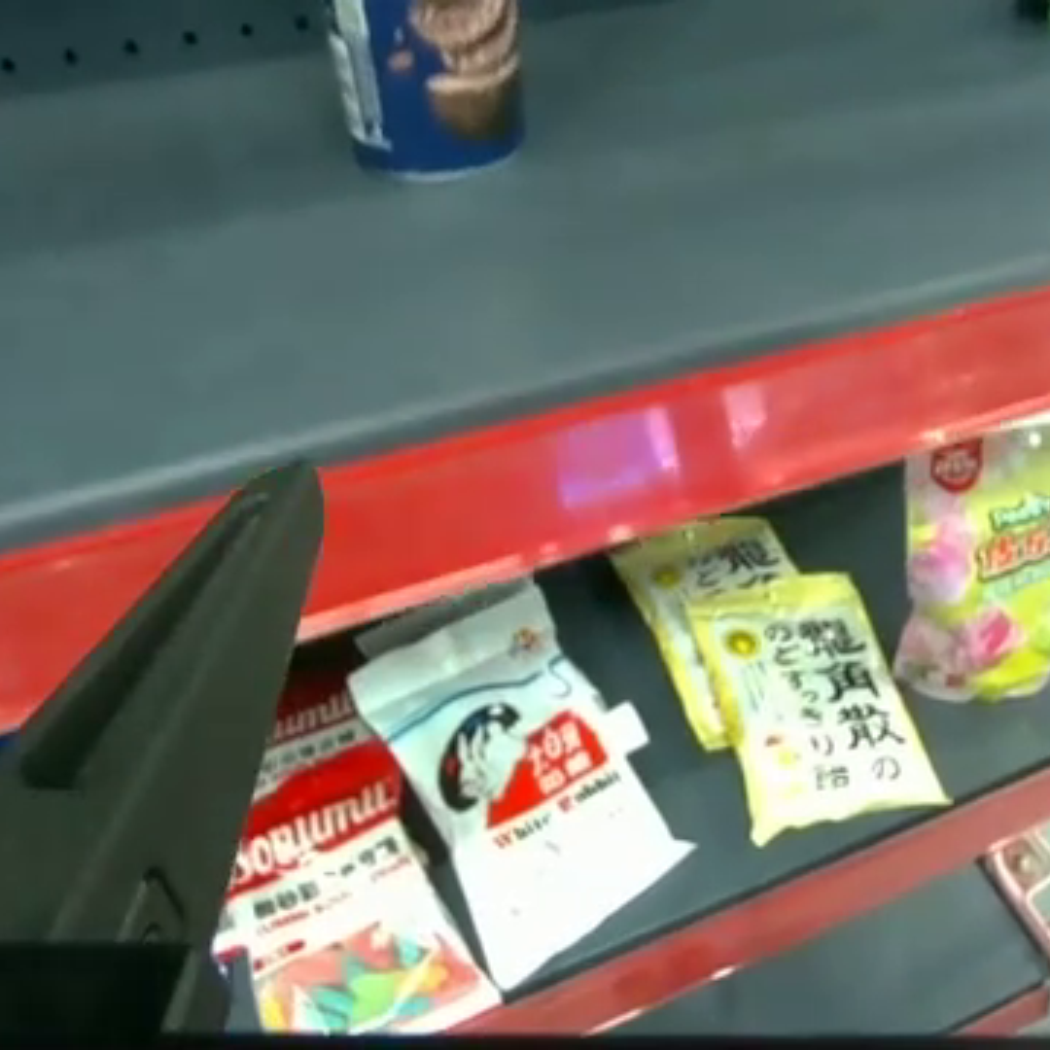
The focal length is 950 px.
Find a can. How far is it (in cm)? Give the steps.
Position in the image: (430, 71)
Opposite edges: (342, 88), (520, 88)
Size in pixels = 520 - 342 = 178 px
Physical size ~ 6.3 cm
Distance = focal length * physical size / size in pixels = 950 * 6.3 / 178 = 33.6 cm
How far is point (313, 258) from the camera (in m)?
0.308
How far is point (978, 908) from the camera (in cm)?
98.1
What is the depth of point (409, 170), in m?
0.346
